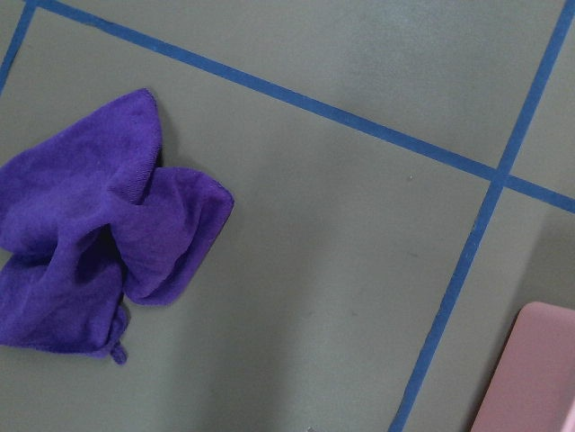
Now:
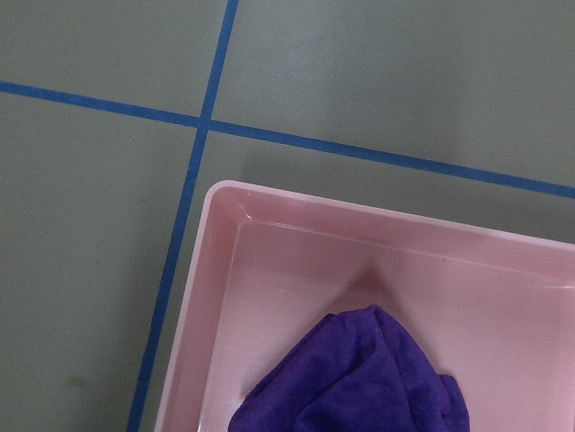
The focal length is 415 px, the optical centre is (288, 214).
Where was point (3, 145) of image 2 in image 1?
[264, 158]
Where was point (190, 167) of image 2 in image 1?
[474, 227]
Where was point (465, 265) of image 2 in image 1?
out of view
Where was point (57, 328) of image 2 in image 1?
[301, 373]
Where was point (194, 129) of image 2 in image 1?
[487, 181]
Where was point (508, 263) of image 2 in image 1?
out of view
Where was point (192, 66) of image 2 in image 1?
[498, 103]
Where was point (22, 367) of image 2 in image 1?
[260, 405]
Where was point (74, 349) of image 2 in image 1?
[317, 399]
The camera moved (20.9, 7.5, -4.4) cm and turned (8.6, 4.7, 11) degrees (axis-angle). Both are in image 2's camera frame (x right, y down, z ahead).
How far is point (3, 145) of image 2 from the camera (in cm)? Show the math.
Same point in image 1: (264, 158)
Lens distortion: small
Without the rotation = (264, 158) rotated by (-8.6, -4.7, -11) degrees = (226, 229)
Disparity in x = 226 - 3 = 223 px
Pixels from centre = 226 - 288 = -62 px
Depth = (focal length * move right - pixels from centre * move ahead) / disparity = (415 * 20.9 - (-62) * (-4.4)) / 223 = (8673.5 - 272.8) / 223 = 8400.7 / 223 = 37.7 cm
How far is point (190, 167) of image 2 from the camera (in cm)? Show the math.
Same point in image 1: (474, 227)
Lens distortion: small
Without the rotation = (474, 227) rotated by (-8.6, -4.7, -11) degrees = (441, 256)
Disparity in x = 441 - 190 = 251 px
Pixels from centre = 441 - 288 = 153 px
Depth = (focal length * move right - pixels from centre * move ahead) / disparity = (415 * 20.9 - 153 * (-4.4)) / 251 = (8673.5 - (-673.2)) / 251 = 9346.7 / 251 = 37.2 cm
